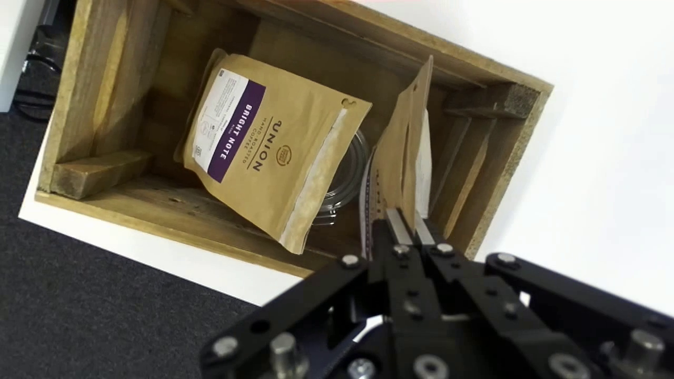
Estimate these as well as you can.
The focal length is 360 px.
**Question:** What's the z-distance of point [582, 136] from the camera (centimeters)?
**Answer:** About 45.2 centimeters.

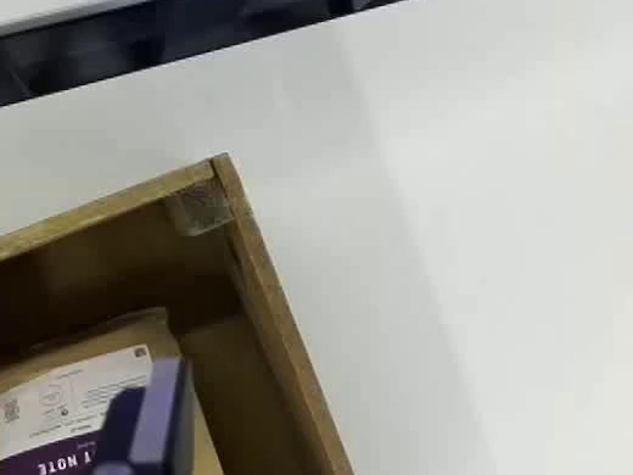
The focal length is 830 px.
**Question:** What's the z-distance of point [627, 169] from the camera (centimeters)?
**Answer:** About 61.6 centimeters.

